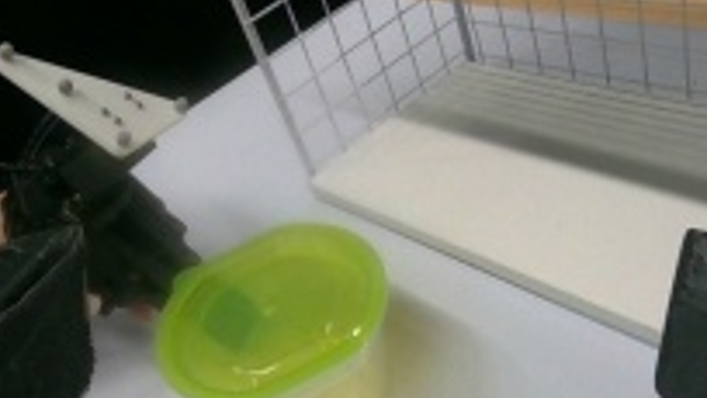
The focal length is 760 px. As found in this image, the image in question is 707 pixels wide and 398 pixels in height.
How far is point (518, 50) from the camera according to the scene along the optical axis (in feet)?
1.833

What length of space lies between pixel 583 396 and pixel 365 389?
8.9cm

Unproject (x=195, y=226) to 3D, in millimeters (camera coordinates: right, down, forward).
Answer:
(-108, 19, 508)

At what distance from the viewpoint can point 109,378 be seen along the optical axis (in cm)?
40.8

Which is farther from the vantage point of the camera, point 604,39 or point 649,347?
point 604,39

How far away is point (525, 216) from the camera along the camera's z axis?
0.391m

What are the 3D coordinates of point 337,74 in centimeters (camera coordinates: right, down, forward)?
(-1.4, -10.3, 63.0)

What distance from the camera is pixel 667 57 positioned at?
48.1cm

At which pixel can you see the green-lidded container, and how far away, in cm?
(278,333), 32.5 cm

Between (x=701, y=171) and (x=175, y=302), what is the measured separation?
259 millimetres

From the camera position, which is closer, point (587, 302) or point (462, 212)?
point (587, 302)

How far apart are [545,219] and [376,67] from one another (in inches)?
10.71

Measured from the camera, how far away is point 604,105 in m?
0.447

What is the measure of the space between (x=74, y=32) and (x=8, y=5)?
0.108 m

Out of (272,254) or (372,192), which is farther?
(372,192)

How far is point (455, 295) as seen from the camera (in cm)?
37.7

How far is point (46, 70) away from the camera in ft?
1.063

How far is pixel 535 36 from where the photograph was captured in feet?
1.852
